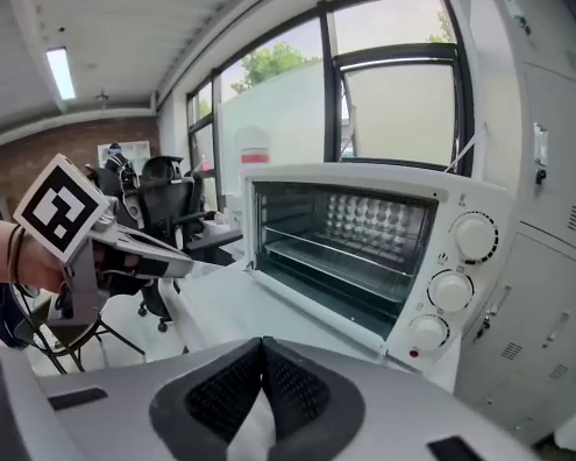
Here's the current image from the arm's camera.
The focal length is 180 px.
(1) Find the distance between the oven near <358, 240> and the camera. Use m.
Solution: I'd estimate 0.479 metres.
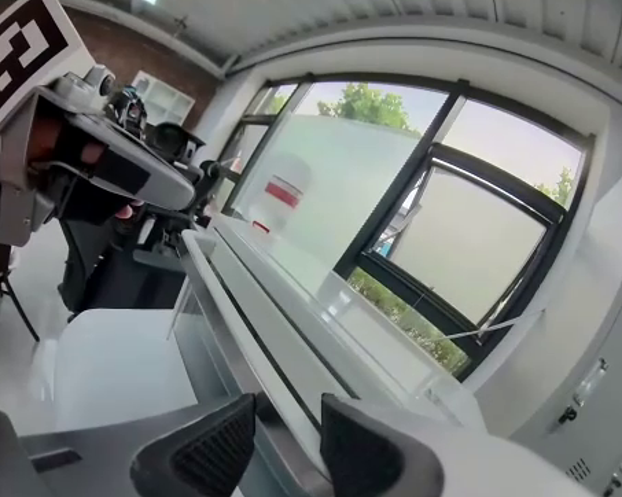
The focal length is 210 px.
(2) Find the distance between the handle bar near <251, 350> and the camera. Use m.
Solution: I'd estimate 0.108 metres.
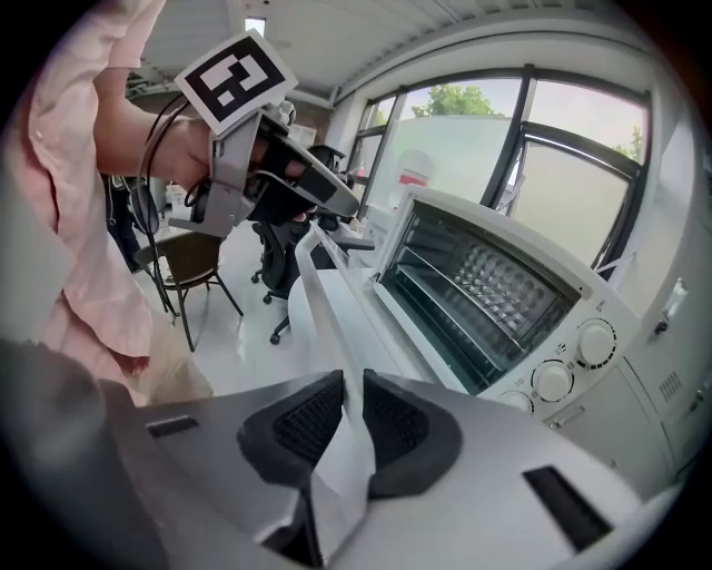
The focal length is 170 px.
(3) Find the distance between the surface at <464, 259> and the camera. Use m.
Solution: I'd estimate 0.438 metres.
